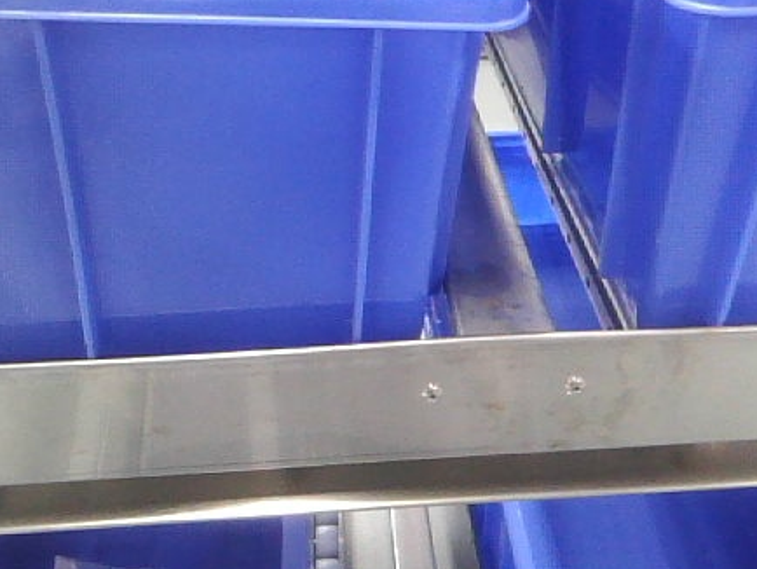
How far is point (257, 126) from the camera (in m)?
0.289
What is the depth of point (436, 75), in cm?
28.2
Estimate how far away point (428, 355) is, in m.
0.331
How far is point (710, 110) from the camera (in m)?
0.297
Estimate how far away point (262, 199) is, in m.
0.306
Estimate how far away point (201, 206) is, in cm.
30.4
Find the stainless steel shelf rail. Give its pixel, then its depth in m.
(68, 444), 0.344 m
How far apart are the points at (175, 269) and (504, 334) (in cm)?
12.9
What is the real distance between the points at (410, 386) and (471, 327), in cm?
3.4
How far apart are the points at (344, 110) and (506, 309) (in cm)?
11.4
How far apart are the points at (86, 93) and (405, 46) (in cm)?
10.4
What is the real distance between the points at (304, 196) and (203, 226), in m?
0.038
